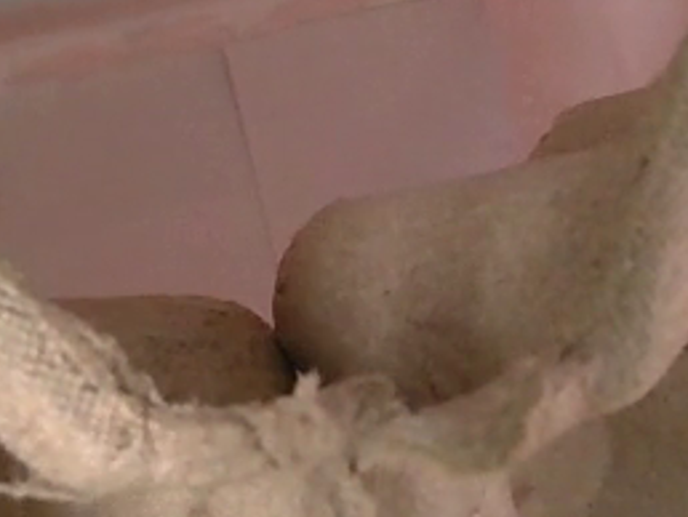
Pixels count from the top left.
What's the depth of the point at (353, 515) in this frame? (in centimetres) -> 6.4cm.
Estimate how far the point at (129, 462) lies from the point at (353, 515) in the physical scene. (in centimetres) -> 1.4cm.
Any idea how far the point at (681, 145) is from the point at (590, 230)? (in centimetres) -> 0.9cm.
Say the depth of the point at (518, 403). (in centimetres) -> 6.8cm.
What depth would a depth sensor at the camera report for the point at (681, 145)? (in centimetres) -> 6.9cm.
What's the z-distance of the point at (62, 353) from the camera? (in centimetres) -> 6.2cm.
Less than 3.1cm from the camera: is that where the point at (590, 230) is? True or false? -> False.
